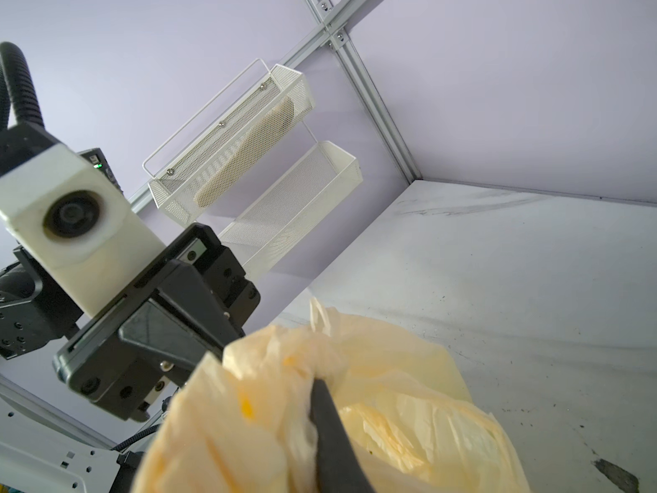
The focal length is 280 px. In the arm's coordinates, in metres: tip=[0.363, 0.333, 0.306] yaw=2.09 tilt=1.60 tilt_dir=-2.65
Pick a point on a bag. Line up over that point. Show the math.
Bag: pixel (235, 439)
Going straight down, the gripper lands at: (289, 394)
Gap right in the image: about 0.003 m
Gap up in the image: about -0.026 m
Image right, in the arm's axes = (cos(yaw), sin(yaw)) = (cos(2.09), sin(2.09)) = (-0.496, 0.868)
Image up, in the arm's axes = (-sin(yaw), cos(yaw)) = (-0.868, -0.496)
Move = gap right * image right + gap up * image up = 0.003 * (-0.496, 0.868) + (-0.026) * (-0.868, -0.496) = (0.021, 0.015) m
New position = tip + move = (0.363, 0.333) + (0.021, 0.015) = (0.384, 0.348) m
Length of the move = sqrt(0.021^2 + 0.015^2) = 0.026 m
Lined up already (within 0.02 m)? 0.026 >= 0.02, so no
